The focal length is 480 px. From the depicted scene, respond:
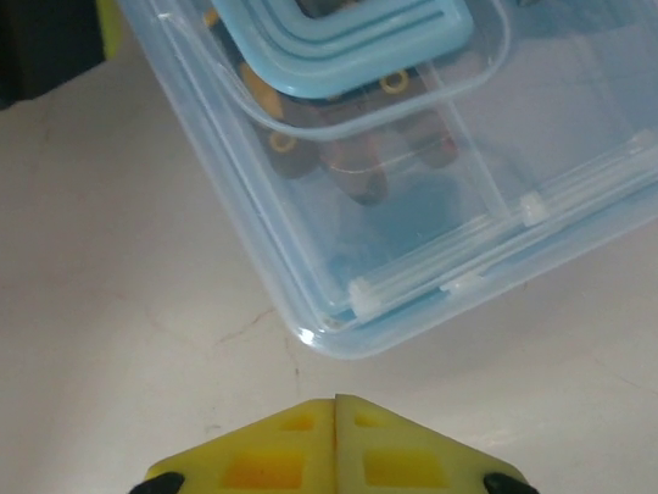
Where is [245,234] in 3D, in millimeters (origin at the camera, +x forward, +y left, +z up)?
(242, 42, 6)

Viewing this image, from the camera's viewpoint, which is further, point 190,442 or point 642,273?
point 190,442

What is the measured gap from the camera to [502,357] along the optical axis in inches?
9.25

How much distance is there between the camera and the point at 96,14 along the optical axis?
182 millimetres

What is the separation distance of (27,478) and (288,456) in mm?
286

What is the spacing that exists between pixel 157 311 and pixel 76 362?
0.193 feet

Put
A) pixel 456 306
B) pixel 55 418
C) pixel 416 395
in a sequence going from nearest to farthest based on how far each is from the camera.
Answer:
pixel 456 306, pixel 416 395, pixel 55 418

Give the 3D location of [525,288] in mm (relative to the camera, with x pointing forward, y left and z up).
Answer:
(232, -96, -20)

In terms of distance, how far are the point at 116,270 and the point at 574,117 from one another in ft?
0.806

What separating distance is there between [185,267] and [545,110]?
0.642 feet

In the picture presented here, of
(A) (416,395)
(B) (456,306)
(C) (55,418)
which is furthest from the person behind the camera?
(C) (55,418)

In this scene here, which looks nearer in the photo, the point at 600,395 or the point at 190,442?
the point at 600,395

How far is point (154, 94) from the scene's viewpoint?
0.829 ft

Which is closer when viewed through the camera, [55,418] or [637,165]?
[637,165]

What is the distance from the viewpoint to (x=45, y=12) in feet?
0.542

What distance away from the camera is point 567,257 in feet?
0.744

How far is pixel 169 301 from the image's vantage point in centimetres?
25.7

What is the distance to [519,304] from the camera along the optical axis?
0.763 ft

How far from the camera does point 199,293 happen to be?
255 millimetres

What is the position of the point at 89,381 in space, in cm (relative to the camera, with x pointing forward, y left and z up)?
(26.7, 13.5, -7.5)

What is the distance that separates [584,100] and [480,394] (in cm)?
14.9

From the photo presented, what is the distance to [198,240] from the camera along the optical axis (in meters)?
0.253

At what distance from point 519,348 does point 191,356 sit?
0.556ft
